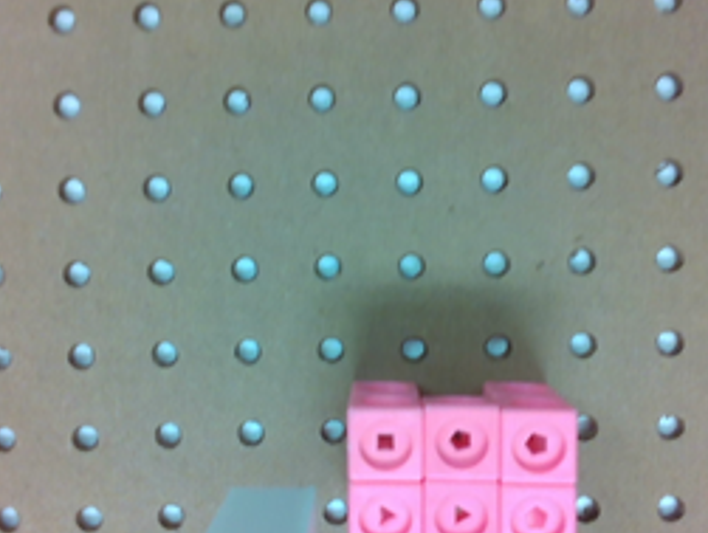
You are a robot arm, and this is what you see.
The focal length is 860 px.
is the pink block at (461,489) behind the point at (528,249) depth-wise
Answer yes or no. No
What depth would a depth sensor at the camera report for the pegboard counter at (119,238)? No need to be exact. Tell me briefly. It's roughly 26 centimetres from the lens.
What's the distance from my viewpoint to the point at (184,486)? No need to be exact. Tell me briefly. The depth is 26 centimetres.
